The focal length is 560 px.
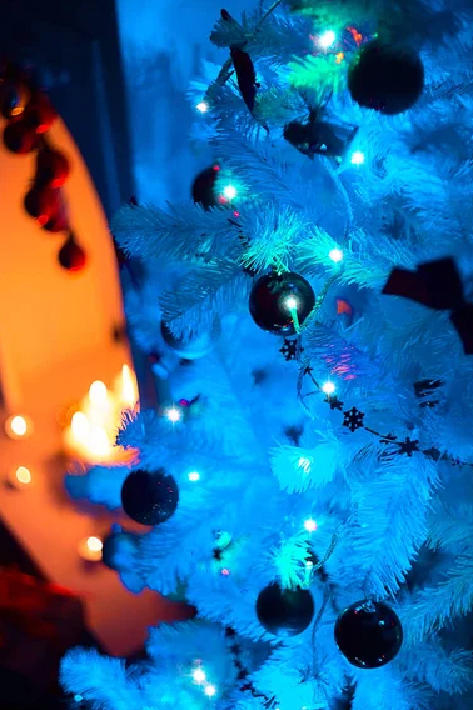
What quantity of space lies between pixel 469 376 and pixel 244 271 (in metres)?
0.32

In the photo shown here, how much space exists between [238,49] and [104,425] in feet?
3.59

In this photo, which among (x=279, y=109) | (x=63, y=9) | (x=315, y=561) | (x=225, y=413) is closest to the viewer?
(x=279, y=109)

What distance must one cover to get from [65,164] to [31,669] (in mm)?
1334

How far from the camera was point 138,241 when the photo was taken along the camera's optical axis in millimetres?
777

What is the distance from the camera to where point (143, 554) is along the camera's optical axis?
100 cm

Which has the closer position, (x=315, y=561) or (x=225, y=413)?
(x=315, y=561)

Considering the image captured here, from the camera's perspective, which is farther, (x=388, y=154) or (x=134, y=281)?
(x=134, y=281)

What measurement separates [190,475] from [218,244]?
48 cm

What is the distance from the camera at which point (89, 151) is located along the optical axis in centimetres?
151

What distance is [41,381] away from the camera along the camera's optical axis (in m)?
1.59

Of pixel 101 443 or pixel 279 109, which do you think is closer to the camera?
pixel 279 109

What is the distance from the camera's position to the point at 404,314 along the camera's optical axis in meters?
0.75

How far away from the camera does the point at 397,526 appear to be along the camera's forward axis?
0.65 meters

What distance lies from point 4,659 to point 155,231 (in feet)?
4.22

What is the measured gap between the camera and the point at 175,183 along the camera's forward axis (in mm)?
1465

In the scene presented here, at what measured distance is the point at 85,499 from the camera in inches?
63.4

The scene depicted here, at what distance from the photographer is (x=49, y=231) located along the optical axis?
5.04 ft

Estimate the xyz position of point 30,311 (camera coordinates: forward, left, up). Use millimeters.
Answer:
(1540, 572, 120)

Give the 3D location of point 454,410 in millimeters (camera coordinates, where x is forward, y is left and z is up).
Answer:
(663, -260, -66)

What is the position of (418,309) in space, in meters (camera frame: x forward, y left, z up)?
(0.68, -0.22, 0.06)

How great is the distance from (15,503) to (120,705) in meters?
0.72

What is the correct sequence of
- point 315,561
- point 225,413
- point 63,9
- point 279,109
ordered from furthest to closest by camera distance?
point 63,9 → point 225,413 → point 315,561 → point 279,109
